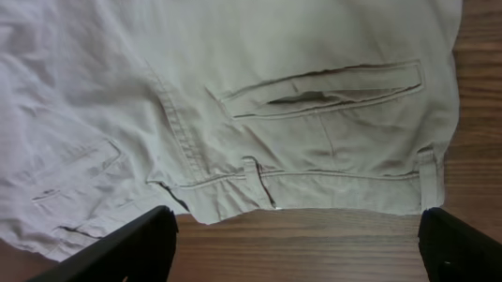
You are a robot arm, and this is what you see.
Q1. Estimate the true distance between the welt pocket at (361, 85) and the beige cloth at (228, 74). Answer in a sentence.
A1. Measured point to point, the welt pocket at (361, 85) and the beige cloth at (228, 74) are 103 mm apart.

Q2. Tell me how far into the scene the welt pocket at (361, 85) sits, measured from the camera. Answer in a sentence.
A2. The welt pocket at (361, 85) appears at a camera distance of 219 mm.

Q3. Do you know how wide the welt pocket at (361, 85) is? Tell me briefly.
A3. The width of the welt pocket at (361, 85) is 30 mm.

Q4. Checking: how far is the beige cloth from my camera right now? Answer in a sentence.
A4. The distance between the lens and the beige cloth is 241 mm.

Q5. Give me a length estimate for the welt pocket at (361, 85). Answer in a sentence.
A5. From one end to the other, the welt pocket at (361, 85) is roughly 153 mm.

